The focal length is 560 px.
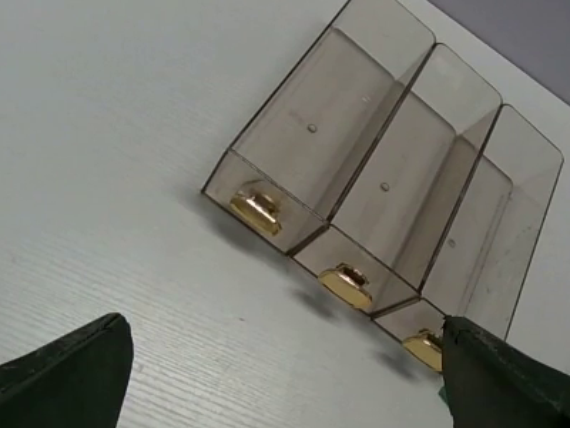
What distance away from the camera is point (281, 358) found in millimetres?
381

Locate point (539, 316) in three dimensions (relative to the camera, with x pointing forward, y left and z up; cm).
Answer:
(49.7, -23.3, -9.3)

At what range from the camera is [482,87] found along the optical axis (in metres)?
0.489

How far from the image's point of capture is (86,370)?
119 millimetres

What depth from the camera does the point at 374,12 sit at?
49.2 centimetres

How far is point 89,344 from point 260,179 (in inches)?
9.46

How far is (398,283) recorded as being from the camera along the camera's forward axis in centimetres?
36.9

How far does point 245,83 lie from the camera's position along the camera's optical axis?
45.8 cm

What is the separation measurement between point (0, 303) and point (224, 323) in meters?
0.135

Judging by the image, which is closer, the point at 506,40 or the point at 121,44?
the point at 121,44

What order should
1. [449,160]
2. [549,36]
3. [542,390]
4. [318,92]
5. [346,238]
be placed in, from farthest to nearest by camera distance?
[549,36] > [449,160] > [318,92] > [346,238] > [542,390]

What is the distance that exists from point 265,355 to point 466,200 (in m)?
0.250

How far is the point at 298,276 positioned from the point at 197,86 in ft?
0.537

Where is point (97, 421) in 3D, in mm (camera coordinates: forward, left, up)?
(124, 42, -47)

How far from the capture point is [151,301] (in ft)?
1.183

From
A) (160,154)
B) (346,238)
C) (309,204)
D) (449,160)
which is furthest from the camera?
(449,160)

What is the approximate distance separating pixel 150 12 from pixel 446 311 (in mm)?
333

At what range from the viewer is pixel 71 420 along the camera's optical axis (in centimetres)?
11.1

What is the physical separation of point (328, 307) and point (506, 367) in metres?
0.314

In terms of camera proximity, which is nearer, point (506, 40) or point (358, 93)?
point (358, 93)

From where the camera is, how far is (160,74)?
0.429m

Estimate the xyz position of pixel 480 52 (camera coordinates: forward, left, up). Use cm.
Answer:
(60.3, -20.9, 17.1)

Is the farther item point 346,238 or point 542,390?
point 346,238
